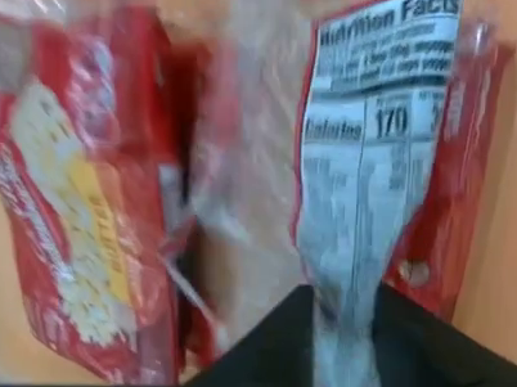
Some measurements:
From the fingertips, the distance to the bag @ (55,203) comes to 0.122 m.
